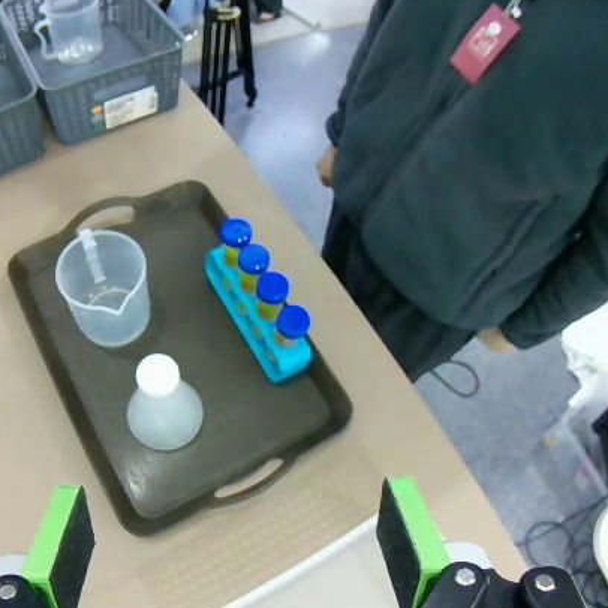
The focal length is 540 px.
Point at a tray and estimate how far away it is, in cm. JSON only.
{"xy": [261, 423], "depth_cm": 61.4}
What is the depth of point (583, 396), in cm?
151.8
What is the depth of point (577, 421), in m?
1.43
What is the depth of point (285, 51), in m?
2.29
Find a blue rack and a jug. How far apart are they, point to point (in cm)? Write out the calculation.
Blue rack: at (280, 363), depth ≈ 58.6 cm
Jug: at (101, 268), depth ≈ 61.7 cm
Gap in the image plane ≈ 23.1 cm
Depth gap = 61.7 - 58.6 = 3.1 cm
Total distance = √(gap in the image plane² + depth gap²) = √(23.1² + 3.1²) = 23.3 cm
